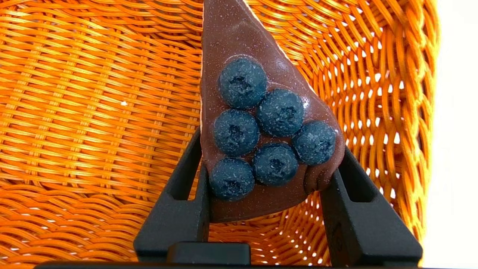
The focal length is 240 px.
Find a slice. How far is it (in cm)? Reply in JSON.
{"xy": [234, 77], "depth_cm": 8.1}
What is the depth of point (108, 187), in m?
0.163
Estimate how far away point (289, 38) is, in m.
0.174
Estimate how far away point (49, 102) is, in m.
0.163
